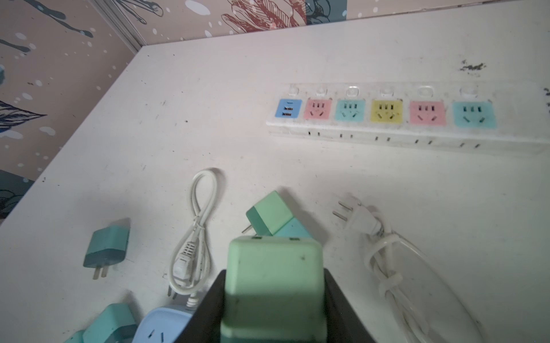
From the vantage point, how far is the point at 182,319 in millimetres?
193

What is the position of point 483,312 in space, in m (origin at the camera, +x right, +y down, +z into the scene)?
(0.177, 0.114, 0.162)

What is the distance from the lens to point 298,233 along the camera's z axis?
0.20m

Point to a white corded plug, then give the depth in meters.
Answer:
[358,218], 0.197 meters

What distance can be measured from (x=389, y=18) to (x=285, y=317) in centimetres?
47.6

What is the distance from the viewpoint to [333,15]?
1.398 feet

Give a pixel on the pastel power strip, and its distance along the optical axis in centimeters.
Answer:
(417, 133), 21.7 centimeters

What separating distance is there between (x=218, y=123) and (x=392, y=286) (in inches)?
12.75

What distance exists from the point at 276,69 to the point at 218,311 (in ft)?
1.25

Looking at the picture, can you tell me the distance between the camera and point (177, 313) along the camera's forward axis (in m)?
0.20

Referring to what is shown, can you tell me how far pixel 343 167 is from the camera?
251mm

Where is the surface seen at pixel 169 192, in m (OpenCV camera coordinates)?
(-0.167, 0.036, 0.307)

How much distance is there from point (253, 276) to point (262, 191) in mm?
191

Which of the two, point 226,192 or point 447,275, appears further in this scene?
point 226,192

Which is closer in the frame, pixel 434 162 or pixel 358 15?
pixel 434 162

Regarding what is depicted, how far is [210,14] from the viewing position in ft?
1.64

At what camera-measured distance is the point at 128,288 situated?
25.3 centimetres

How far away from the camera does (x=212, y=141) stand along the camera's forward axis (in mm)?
333

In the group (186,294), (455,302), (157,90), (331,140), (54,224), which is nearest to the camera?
(455,302)

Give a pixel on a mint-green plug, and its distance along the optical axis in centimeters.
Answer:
[273, 258], 7.8 centimeters
